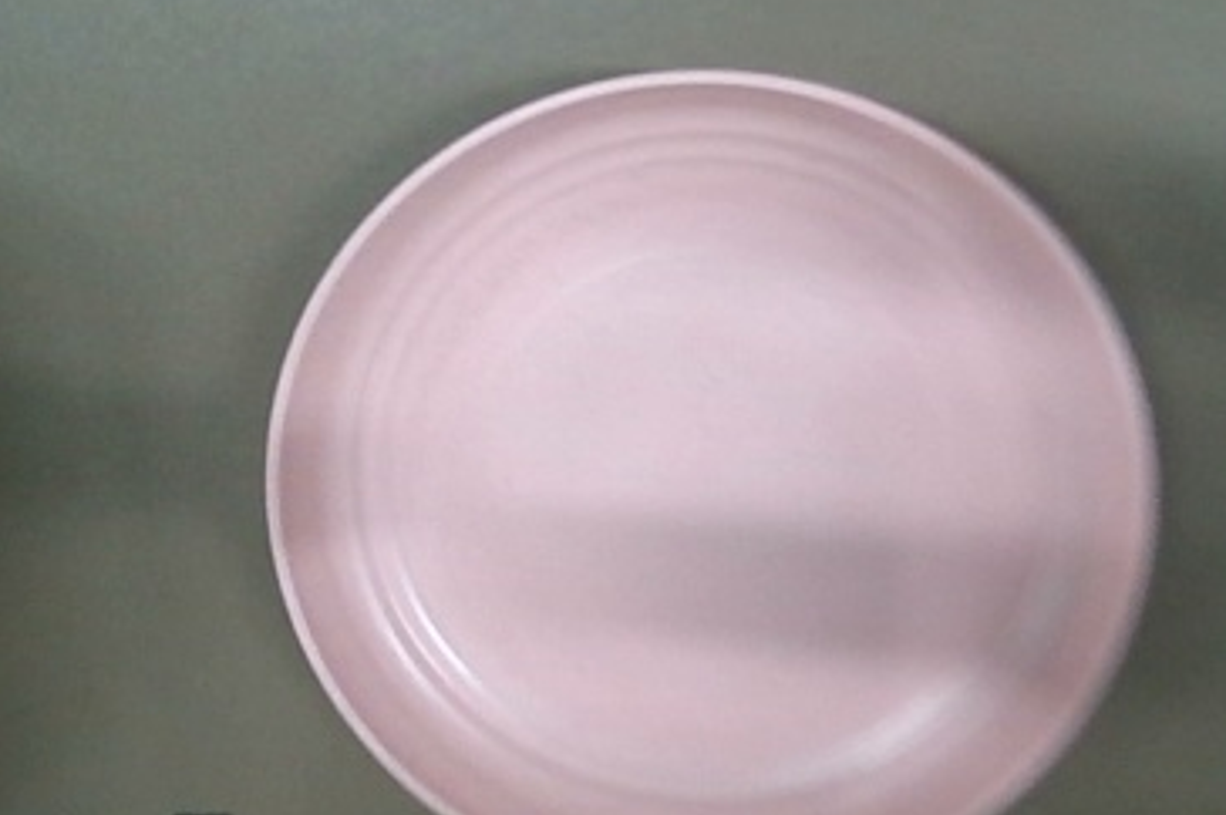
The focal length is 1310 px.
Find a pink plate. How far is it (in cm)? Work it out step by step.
Position in the image: (715, 442)
Endpoints: (272, 455), (1149, 522)
Apparent size = sqrt((1149 - 272)^2 + (522 - 455)^2) = 880 px
Physical size ≈ 20.4 cm
Depth = focal length * physical size / apparent size = 1310 * 20.4 / 880 = 30.4 cm
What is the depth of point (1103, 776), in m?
0.34
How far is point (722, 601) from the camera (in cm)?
32.4
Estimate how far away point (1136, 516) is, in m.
0.30
